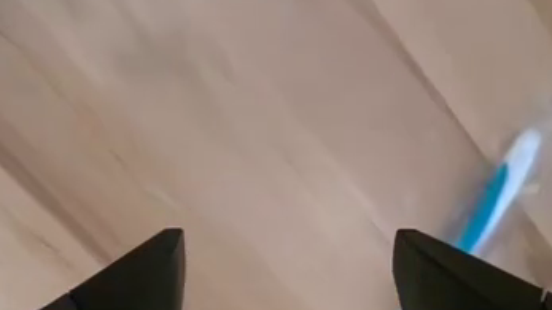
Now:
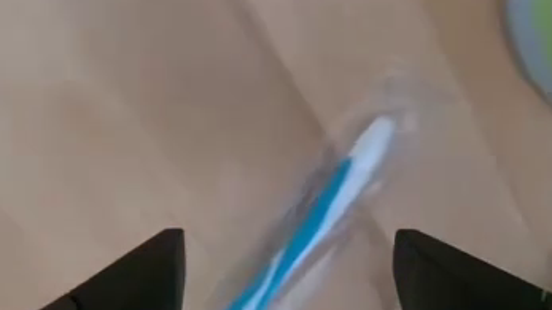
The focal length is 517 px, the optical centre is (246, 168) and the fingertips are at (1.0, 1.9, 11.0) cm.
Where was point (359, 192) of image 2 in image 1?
[516, 195]
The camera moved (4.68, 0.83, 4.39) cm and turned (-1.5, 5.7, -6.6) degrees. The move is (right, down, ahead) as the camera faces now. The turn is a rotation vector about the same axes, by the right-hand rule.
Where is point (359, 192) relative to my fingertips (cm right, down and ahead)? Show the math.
Match in image 1: (516, 195)
Lens distortion: small
Corrected for the turn = (516, 195) rotated by (1.5, -5.7, 6.6) degrees = (449, 207)
Parallax in x = 449 - 359 = 90 px
Pixels from centre = 449 - 246 = 203 px
Depth = (focal length · move right - pixels from centre · move ahead) / parallax = (517 · 4.68 - 203 · 4.39) / 90 = (2419.56 - 891.17) / 90 = 1528.39 / 90 = 17.0 cm
Right of the camera = (x - centre x) · depth / focal length = (359 - 246) · 17.0 / 517 = 3.7 cm
Down from the camera = (y - centre y) · depth / focal length = (192 - 168) · 17.0 / 517 = 0.8 cm
From the fingertips = (right, down, depth) - fingertips = (3.7, 0.8, 17.0) - (1.0, 1.9, 11.0) = (2.7, -1.1, 6.0) cm
If I closed now, would that point be between the fingertips? no
